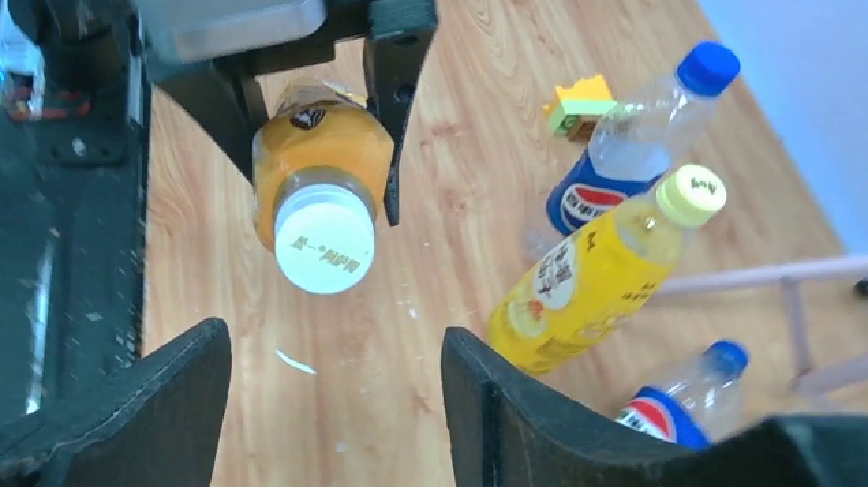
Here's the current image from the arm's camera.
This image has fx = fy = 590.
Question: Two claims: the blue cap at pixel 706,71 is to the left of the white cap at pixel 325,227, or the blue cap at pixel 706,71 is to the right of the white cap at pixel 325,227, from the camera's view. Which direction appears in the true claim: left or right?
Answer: right

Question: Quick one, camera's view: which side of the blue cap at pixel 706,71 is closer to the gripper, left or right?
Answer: left

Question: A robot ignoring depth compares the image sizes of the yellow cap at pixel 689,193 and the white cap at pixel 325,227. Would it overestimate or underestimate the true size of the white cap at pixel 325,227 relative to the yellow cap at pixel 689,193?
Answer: overestimate

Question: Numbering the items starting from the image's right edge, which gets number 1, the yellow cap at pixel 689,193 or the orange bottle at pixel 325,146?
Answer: the yellow cap

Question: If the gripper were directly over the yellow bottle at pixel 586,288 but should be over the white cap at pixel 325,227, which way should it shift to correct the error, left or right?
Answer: left

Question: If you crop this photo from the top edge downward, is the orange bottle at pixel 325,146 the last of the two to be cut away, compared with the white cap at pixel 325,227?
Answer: no

